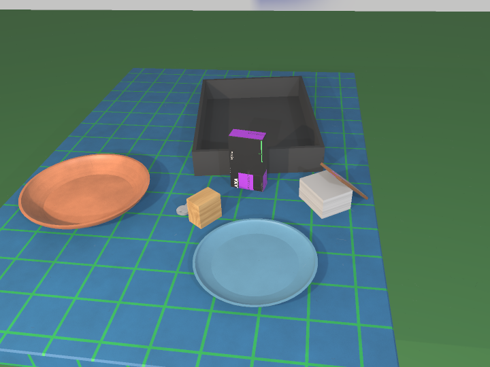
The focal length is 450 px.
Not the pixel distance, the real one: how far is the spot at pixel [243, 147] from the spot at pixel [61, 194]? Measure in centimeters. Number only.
30.6
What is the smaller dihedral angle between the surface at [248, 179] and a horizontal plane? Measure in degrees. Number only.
90
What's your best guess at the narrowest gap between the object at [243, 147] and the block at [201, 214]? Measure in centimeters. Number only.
6.4
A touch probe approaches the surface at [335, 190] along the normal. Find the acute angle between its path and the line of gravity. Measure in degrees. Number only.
0
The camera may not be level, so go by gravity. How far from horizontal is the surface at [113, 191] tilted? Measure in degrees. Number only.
0
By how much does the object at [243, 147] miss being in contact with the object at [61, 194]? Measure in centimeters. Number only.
12.7
